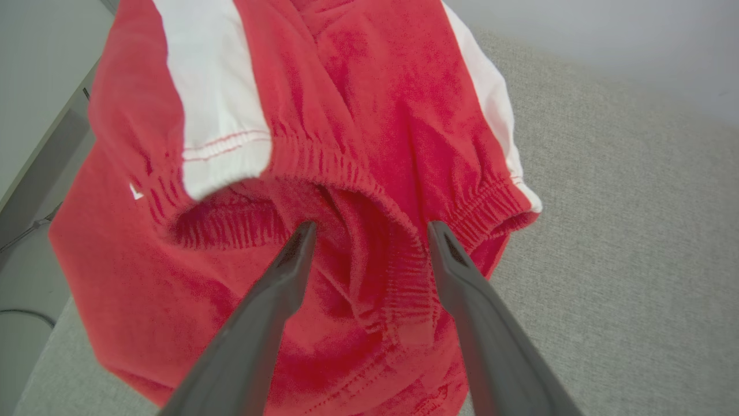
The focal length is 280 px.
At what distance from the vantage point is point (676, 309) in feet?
0.443

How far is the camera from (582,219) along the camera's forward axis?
149 millimetres

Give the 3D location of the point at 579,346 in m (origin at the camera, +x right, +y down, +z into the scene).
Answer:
(0.101, 0.070, 0.131)

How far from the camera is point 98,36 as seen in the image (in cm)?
44.2

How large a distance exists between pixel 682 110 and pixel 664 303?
0.136 metres

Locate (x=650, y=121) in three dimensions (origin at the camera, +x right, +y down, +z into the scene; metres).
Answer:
(0.181, -0.050, 0.173)

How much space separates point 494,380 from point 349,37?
0.160 m

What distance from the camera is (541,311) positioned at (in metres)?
0.136

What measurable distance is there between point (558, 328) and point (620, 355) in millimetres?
33

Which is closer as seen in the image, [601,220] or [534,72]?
[601,220]

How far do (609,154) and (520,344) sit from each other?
0.160 meters

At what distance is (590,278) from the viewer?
0.140 meters

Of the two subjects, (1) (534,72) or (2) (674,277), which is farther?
(1) (534,72)

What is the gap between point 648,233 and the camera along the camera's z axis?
147 millimetres

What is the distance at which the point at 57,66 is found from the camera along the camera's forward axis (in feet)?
1.327

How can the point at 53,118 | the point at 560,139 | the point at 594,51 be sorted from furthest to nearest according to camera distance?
1. the point at 53,118
2. the point at 594,51
3. the point at 560,139

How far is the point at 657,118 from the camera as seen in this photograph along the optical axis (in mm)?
174

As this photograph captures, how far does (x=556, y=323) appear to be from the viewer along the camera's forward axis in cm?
13.4

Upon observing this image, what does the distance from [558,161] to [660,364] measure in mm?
112

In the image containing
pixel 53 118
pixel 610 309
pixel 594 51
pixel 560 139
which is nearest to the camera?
pixel 610 309

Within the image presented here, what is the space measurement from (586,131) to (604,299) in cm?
9.7

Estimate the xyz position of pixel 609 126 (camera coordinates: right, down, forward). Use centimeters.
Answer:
(14.9, -4.5, 17.0)
